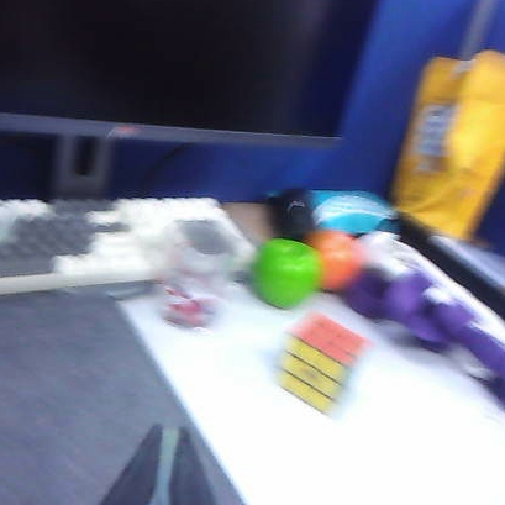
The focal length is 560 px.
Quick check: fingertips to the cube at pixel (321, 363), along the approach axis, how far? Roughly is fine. About 308 mm.
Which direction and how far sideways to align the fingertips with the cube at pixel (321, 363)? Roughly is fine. Right: 93 mm.
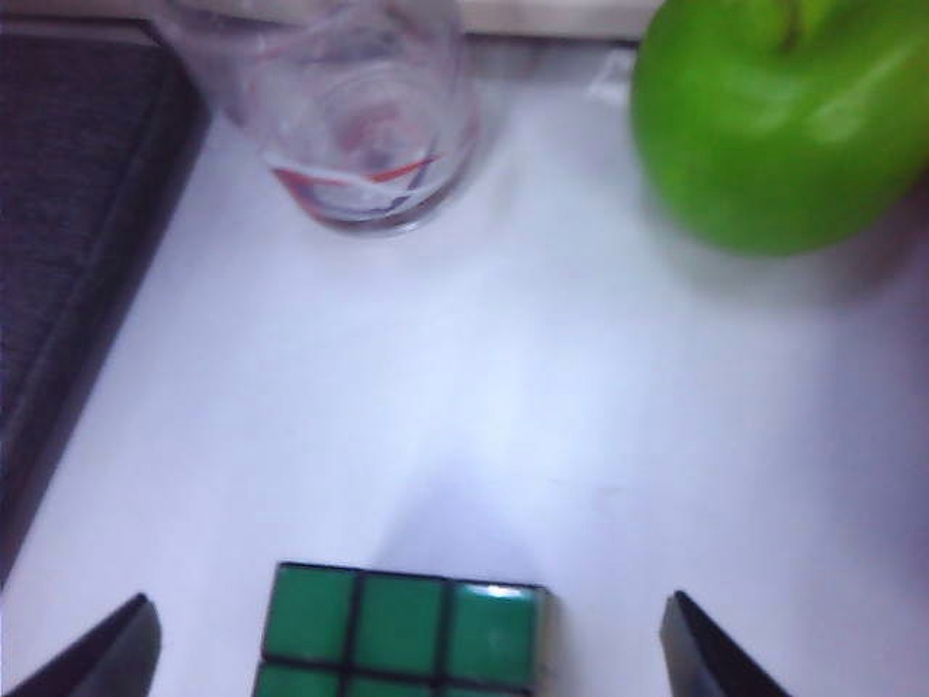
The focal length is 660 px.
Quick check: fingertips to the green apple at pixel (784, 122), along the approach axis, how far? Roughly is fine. About 102 mm.
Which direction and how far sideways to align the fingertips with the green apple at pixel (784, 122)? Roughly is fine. Right: 81 mm.
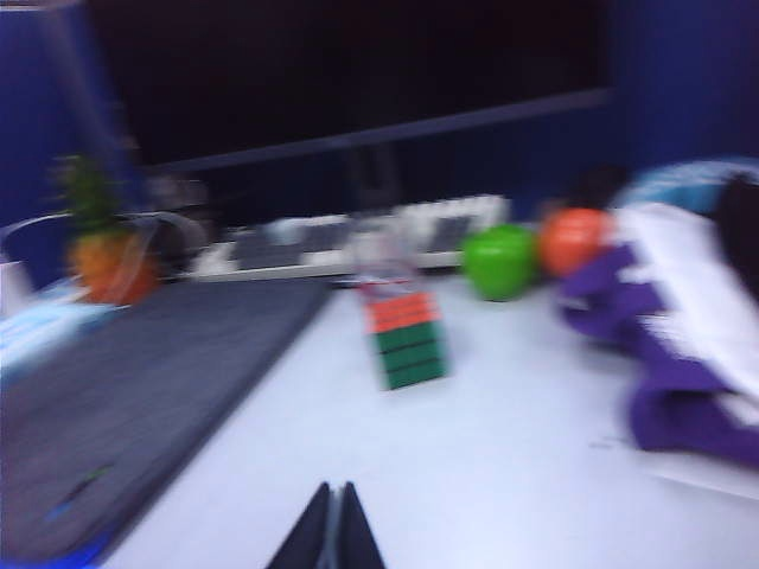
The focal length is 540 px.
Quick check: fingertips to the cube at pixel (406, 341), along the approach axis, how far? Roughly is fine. About 297 mm.
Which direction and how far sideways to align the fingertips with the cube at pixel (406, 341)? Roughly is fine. Right: 19 mm.
